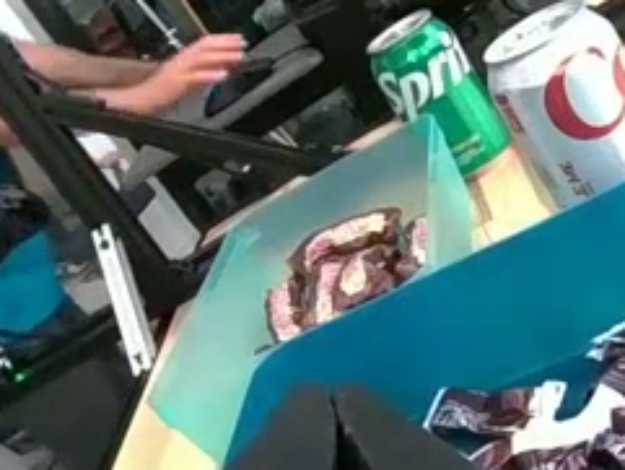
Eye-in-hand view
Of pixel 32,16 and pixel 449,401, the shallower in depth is pixel 449,401.
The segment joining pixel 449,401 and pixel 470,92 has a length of 12 inches.
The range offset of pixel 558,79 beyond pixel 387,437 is 13 inches.
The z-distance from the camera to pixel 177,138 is 30 inches.
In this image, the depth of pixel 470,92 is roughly 25 inches.
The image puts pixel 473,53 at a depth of 28 inches.
